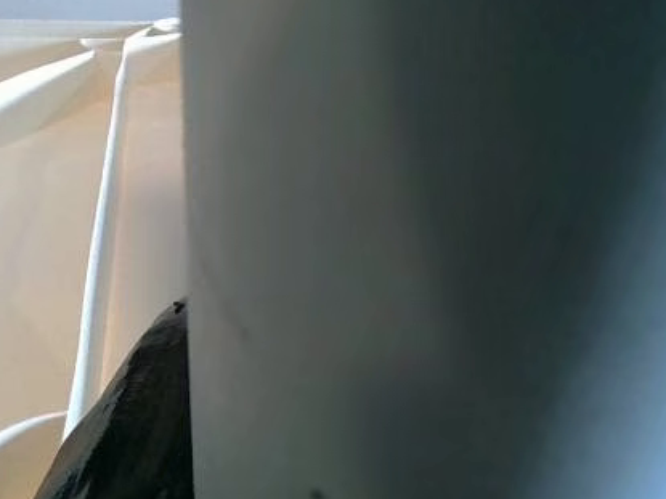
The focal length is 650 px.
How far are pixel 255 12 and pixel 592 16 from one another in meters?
0.031

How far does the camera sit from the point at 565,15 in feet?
0.135

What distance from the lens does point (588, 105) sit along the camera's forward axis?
0.043 metres

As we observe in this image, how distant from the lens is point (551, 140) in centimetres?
4.4

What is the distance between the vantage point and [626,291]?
0.157 feet

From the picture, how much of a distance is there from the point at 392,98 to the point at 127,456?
1.60 inches

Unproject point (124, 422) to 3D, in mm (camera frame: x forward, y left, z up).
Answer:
(63, 20, -17)

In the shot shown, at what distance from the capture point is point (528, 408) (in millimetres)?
51

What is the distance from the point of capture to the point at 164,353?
69 millimetres

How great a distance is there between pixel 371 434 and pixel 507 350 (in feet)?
0.043

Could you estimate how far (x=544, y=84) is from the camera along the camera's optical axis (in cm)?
4.3

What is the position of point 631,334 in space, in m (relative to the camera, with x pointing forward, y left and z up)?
(0.049, -0.022, -0.006)

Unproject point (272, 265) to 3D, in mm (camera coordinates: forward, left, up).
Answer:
(53, 5, -1)

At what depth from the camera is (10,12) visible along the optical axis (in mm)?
435

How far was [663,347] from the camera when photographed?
0.166 feet

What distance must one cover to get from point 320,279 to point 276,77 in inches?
0.64

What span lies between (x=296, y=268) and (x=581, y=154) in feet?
0.073
